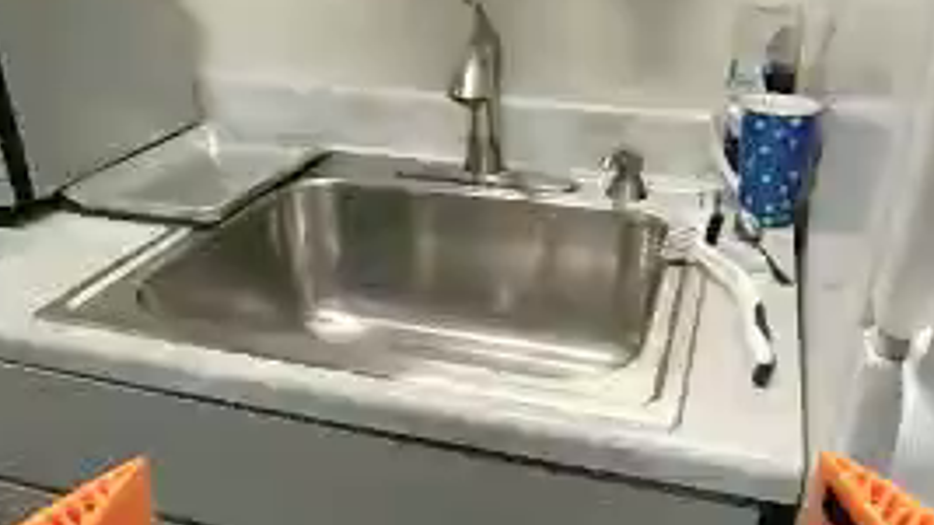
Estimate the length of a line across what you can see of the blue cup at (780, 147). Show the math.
Real span ≈ 14.2 cm
Opposite edges: (780, 96), (780, 225)
Span in pixels = 225 - 96 = 129 px
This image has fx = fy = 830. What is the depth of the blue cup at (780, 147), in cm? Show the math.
Depth = focal length · real span / span in pixels = 830 · 14.2 / 129 = 91.4 cm
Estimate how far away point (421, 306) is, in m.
1.099
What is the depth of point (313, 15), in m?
1.156
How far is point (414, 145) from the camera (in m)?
1.166
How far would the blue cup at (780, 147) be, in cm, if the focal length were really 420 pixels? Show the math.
Depth = focal length · real span / span in pixels = 420 · 14.2 / 129 = 46.2 cm
